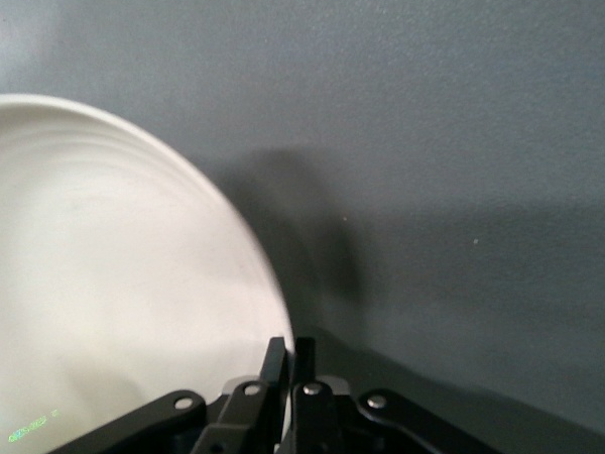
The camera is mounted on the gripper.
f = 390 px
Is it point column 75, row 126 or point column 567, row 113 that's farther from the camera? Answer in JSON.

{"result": "point column 75, row 126"}

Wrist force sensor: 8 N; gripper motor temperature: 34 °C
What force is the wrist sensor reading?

8 N

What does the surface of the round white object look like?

It is smooth and pale, with faint curved rings following its rim.

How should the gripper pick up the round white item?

Grip it gently by the rim with one finger on each side, and keep it level while lifting.

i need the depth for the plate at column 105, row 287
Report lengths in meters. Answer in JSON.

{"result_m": 0.199}

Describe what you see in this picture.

A black gripper is at the edge of a round, off-white dish or plate resting on a plain grey surface, with soft shadows to the right.

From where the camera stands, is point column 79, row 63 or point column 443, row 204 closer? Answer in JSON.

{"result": "point column 443, row 204"}

